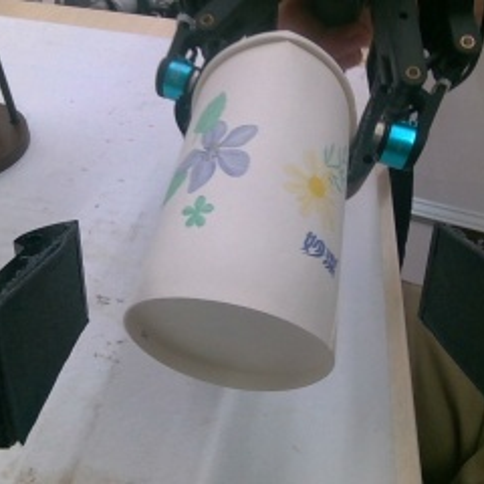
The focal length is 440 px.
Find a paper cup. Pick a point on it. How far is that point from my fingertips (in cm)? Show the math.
Where the fingertips would meet: pixel (254, 266), depth ≈ 11.2 cm
Paper cup: pixel (230, 315), depth ≈ 9.6 cm
Ahead = object depth - fingertip depth = 9.6 - 11.2 = -1.6 cm
Right of the fingertips ≈ -0.7 cm
Down from the fingertips ≈ 1.0 cm
Straight-line distance = sqrt(ahead^2 + right^2 + down^2) = sqrt((-1.6)^2 + (-0.7)^2 + 1.0^2) = 2.0 cm
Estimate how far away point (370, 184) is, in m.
0.347
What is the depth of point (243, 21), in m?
0.180
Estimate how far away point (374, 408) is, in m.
0.214
